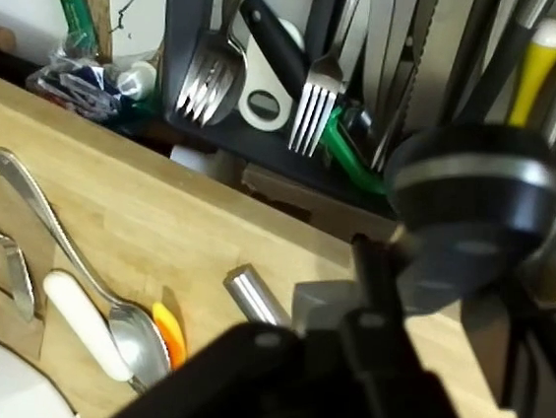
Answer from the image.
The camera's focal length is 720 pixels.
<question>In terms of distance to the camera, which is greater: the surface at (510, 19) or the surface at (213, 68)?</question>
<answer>the surface at (213, 68)</answer>
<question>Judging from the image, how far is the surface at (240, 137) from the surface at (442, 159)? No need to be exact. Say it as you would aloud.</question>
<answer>fifty centimetres</answer>
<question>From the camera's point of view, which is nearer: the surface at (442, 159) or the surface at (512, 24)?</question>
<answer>the surface at (442, 159)</answer>
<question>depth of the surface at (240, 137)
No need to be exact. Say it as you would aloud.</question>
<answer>sixty-three centimetres</answer>
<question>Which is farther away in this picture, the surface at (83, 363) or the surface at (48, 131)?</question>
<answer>the surface at (83, 363)</answer>
